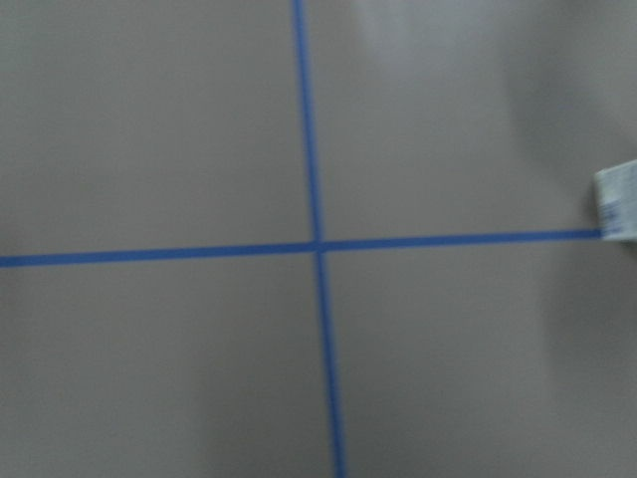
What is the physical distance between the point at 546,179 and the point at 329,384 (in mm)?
297

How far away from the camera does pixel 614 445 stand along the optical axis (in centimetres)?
45.1

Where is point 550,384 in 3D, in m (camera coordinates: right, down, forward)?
(0.226, 0.139, 0.450)

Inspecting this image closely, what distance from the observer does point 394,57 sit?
463mm

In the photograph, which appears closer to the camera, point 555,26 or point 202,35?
point 202,35

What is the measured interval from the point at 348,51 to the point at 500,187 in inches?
7.97

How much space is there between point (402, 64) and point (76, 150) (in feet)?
1.062

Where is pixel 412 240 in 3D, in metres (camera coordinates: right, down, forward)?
(0.091, -0.001, 0.449)

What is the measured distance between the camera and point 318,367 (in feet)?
1.416

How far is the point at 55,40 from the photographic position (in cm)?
43.2

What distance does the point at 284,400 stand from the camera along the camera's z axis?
42.6 centimetres

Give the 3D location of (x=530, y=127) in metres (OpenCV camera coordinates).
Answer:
(0.214, -0.116, 0.470)

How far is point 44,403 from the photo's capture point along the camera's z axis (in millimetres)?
408

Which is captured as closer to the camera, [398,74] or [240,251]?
[240,251]

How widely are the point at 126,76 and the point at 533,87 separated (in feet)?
1.324

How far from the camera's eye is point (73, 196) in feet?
1.390

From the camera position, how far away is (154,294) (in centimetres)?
42.4

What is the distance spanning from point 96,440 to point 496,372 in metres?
0.373

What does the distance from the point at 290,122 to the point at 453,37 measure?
0.624 feet

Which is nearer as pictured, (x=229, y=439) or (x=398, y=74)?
(x=229, y=439)

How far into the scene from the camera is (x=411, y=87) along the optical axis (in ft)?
1.515
